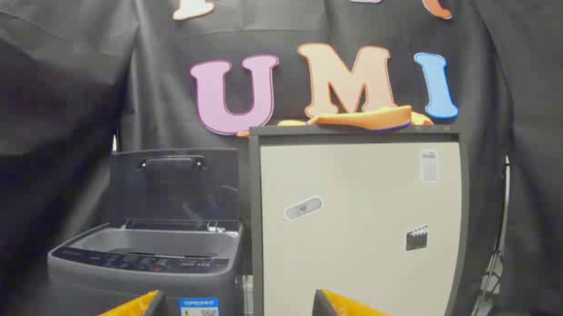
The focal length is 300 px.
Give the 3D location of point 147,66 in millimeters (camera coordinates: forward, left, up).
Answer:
(959, 476, 394)

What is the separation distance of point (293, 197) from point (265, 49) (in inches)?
30.25

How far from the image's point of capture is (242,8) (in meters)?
1.002

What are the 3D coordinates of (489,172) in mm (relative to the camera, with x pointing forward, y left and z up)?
(935, -800, -45)

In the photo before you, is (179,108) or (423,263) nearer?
(423,263)

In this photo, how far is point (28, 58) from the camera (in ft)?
1.549

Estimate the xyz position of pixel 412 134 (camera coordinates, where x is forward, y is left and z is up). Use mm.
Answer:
(433, -205, 44)

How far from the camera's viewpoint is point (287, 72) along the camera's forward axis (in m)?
0.977

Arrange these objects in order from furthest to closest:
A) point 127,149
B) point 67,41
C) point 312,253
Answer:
point 127,149
point 67,41
point 312,253

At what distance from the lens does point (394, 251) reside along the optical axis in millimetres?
419

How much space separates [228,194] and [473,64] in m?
1.103

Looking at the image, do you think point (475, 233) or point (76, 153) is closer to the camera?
point (76, 153)

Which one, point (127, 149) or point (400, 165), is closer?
point (400, 165)

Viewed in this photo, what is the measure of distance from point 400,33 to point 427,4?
28.3 cm

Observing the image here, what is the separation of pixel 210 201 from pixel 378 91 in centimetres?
69.0

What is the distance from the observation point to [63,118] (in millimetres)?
624

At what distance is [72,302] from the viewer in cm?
35.8

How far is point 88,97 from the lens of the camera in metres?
0.718

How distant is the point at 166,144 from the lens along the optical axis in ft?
3.152

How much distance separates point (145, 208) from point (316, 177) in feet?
1.658

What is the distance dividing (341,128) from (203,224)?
1.528 feet

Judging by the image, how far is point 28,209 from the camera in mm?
516

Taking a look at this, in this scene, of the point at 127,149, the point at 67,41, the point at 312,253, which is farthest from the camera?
the point at 127,149
